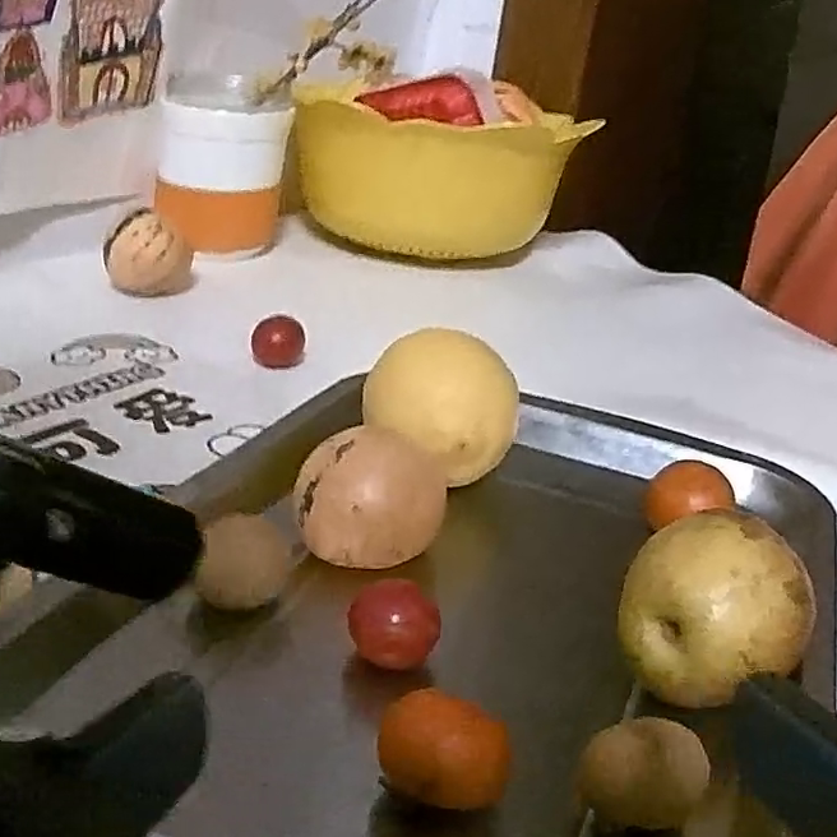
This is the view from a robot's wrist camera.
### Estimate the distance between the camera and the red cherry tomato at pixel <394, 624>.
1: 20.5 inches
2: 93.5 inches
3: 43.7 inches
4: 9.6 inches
4

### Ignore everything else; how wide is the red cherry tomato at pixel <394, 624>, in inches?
1.0 inches

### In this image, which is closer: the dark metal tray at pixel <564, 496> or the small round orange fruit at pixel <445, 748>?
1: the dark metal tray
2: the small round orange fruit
2

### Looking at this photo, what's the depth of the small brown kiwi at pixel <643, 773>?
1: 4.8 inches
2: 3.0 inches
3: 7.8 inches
3

